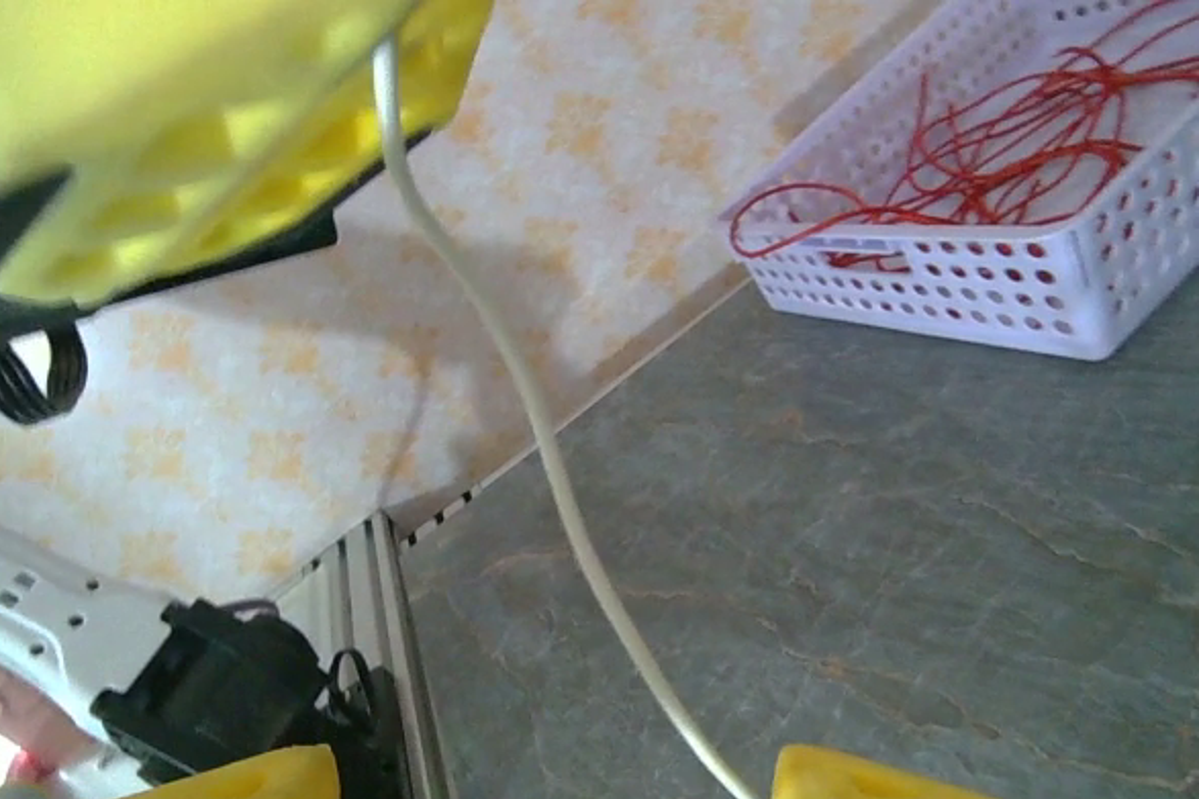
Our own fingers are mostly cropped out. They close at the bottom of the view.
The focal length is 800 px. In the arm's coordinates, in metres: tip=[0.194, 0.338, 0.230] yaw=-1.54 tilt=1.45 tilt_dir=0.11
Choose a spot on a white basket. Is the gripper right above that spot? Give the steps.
White basket: pixel (1069, 287)
Spot straight below the gripper: (556, 784)
Gap right in the picture ≈ 0.165 m
Gap up in the picture ≈ 0.273 m
Picture right, in the arm's axes = (cos(yaw), sin(yaw)) = (cos(-1.54), sin(-1.54)) = (0.031, -1.000)
Picture up, in the arm's axes = (-sin(yaw), cos(yaw)) = (1.000, 0.031)
Move = gap right · picture right + gap up · picture up = 0.165 · (0.031, -1.000) + 0.273 · (1.000, 0.031) = (0.278, -0.157) m
New position = tip + move = (0.194, 0.338) + (0.278, -0.157) = (0.472, 0.181) m
Length of the move = √(0.278² + (-0.157)²) = 0.319 m
Lined up (within 0.02 m)? 0.319 ≥ 0.02, so no
